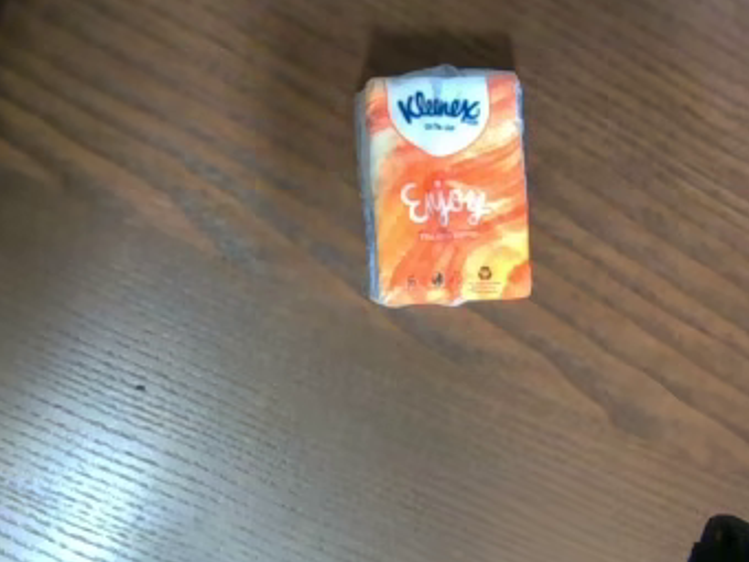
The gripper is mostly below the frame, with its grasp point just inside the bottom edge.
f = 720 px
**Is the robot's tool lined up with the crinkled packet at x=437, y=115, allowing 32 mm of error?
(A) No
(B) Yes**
A

